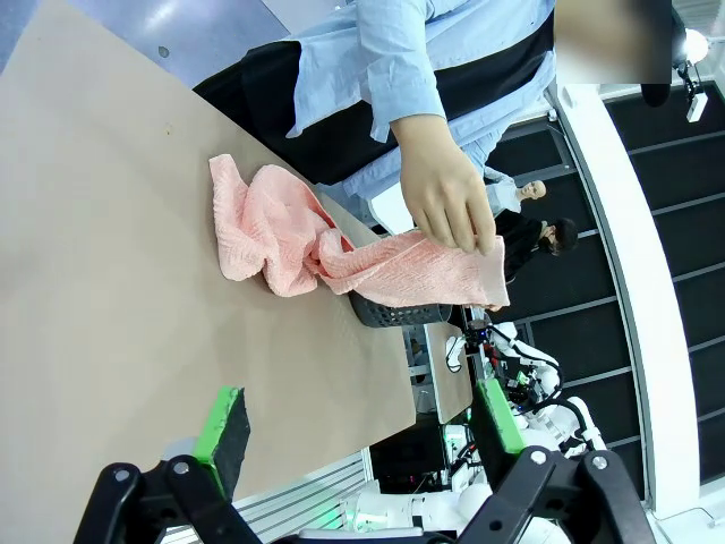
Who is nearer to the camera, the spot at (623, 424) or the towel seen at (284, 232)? The towel seen at (284, 232).
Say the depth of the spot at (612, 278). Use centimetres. 444.6cm.
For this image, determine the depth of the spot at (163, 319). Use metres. 0.436m.
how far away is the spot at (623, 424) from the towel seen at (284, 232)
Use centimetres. 499.8cm.
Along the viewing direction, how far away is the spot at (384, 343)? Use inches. 43.5in.
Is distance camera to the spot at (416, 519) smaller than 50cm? No.
